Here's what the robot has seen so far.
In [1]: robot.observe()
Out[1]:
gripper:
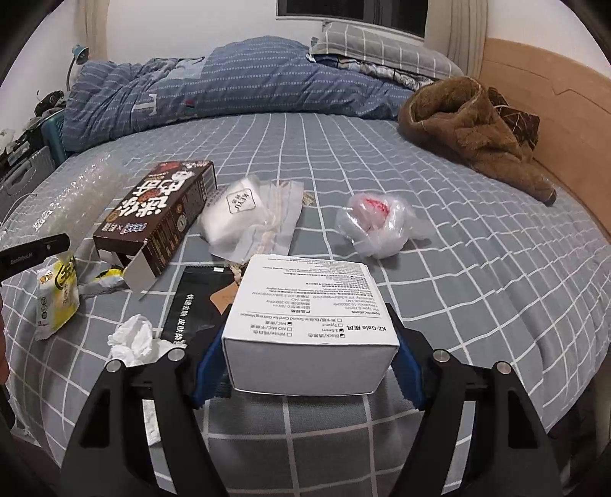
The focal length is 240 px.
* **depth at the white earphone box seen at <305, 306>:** 0.099 m
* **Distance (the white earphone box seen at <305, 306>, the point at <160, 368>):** 0.065 m
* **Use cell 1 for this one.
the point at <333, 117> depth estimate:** 0.677 m
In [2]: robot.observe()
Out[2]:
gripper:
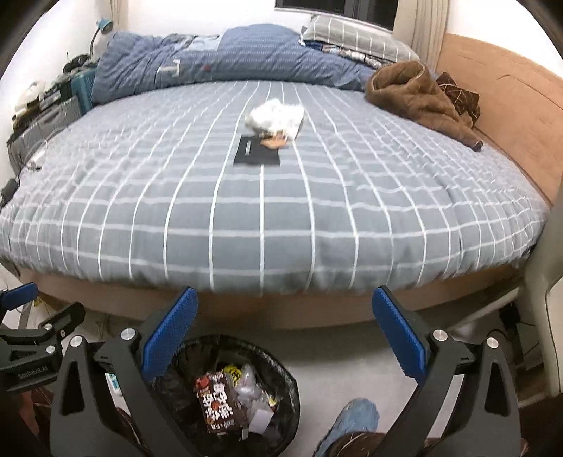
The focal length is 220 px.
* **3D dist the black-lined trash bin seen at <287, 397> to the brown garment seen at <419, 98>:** 0.884 m
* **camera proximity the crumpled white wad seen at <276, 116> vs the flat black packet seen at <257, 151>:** the flat black packet
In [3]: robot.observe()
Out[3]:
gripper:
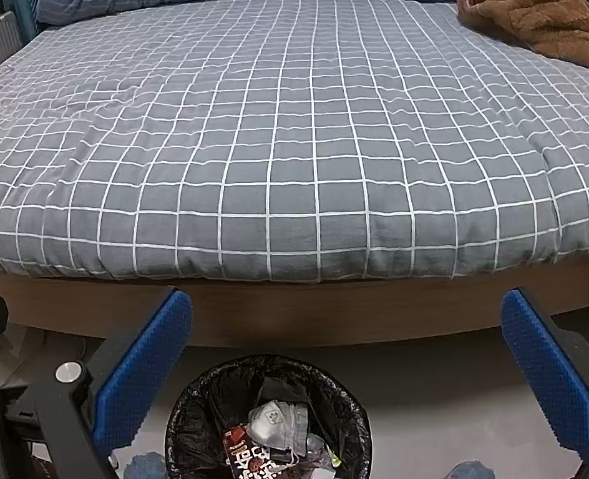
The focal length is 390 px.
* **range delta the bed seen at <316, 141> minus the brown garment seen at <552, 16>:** -0.160 m
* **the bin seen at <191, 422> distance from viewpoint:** 0.524 m
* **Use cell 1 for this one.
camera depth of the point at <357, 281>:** 0.119 m
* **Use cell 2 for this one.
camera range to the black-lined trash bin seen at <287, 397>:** 0.296 m
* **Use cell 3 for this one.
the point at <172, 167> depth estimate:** 0.429 m
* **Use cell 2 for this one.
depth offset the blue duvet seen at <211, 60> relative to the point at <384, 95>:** 0.113 m
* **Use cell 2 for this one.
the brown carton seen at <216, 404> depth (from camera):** 0.349 m
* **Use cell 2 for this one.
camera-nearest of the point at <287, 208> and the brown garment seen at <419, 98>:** the point at <287, 208>
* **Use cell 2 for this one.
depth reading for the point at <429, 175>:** 0.305 m
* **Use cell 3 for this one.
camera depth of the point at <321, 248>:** 0.376 m
